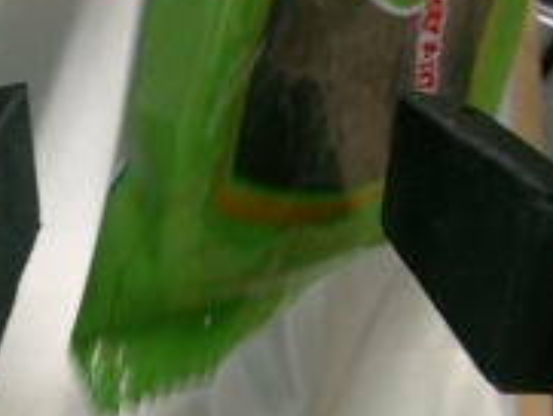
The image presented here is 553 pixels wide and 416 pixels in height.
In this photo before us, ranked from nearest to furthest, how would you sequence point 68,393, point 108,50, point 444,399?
point 444,399 → point 68,393 → point 108,50

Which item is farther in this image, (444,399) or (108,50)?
(108,50)

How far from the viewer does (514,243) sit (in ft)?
0.273

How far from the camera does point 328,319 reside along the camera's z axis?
21.3cm

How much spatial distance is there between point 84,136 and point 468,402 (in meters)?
0.163

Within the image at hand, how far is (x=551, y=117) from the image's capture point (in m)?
1.303

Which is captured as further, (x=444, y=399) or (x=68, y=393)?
(x=68, y=393)

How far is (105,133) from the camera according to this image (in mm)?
254

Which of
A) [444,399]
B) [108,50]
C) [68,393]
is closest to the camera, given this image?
[444,399]

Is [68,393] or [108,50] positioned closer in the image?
[68,393]

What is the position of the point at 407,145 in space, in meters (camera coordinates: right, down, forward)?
(0.019, -0.010, 0.103)

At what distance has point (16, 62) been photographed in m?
0.249

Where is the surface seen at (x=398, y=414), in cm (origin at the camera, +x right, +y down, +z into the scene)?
(2.8, 4.9, 17.0)

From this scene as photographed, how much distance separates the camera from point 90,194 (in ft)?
0.796

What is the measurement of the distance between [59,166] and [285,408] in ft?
0.394

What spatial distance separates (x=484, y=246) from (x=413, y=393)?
0.301 feet

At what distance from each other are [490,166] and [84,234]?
178 millimetres

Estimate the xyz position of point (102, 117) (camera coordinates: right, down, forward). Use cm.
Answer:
(-7.0, -3.6, 25.6)

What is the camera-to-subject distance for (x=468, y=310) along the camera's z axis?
0.092m

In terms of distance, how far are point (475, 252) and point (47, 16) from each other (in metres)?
0.226

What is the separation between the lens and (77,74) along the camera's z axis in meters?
0.259

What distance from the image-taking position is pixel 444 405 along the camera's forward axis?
16.5 centimetres
